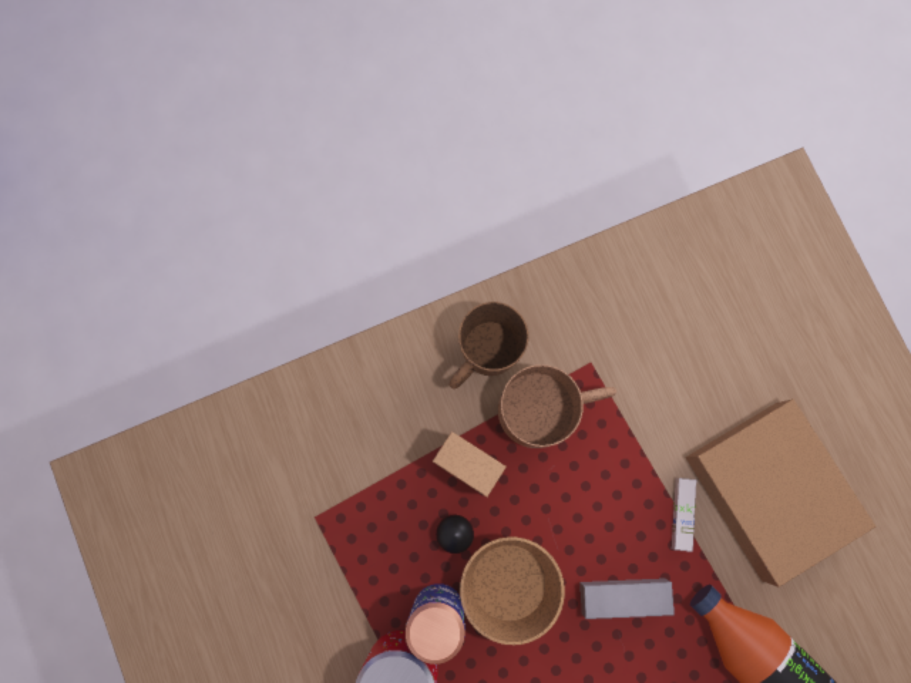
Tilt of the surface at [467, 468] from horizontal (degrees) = 0
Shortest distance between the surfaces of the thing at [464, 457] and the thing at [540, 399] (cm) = 3
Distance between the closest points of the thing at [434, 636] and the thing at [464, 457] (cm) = 10
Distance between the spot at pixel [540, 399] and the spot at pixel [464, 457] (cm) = 14
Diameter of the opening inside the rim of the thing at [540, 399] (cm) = 8
